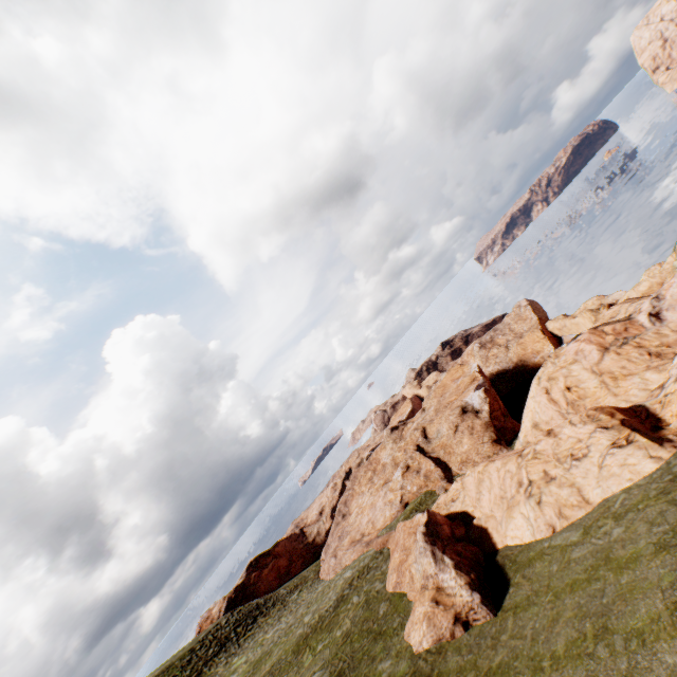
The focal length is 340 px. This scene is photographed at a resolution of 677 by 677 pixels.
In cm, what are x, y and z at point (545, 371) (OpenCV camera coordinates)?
(1705, 275, 2791)

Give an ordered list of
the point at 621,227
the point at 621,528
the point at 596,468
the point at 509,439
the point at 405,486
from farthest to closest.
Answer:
1. the point at 621,227
2. the point at 405,486
3. the point at 509,439
4. the point at 596,468
5. the point at 621,528

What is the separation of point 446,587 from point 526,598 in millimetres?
4584

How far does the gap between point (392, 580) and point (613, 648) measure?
59.3 ft

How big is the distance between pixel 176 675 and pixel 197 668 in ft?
8.24

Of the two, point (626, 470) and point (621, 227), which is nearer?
point (626, 470)

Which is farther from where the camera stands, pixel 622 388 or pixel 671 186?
pixel 671 186

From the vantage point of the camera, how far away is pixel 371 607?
23641 millimetres

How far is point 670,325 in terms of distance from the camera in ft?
73.3

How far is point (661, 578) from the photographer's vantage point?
9977 mm

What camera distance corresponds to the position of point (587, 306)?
176 ft

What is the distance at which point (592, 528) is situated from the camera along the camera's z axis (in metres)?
15.0

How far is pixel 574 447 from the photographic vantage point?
61.3 ft

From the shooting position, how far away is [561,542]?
53.4 ft

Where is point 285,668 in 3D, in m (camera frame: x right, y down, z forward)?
(-3.84, 23.71, 24.36)

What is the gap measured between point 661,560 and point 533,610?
5.53m

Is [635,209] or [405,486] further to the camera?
[635,209]

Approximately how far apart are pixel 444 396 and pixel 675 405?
133ft

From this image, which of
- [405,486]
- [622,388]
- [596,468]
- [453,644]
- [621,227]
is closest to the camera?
[453,644]

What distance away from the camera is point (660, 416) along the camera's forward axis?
56.4 feet

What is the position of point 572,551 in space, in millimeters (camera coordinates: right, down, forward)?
(10280, 9352, 14852)

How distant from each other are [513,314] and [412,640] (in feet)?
221

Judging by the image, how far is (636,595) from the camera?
10188mm
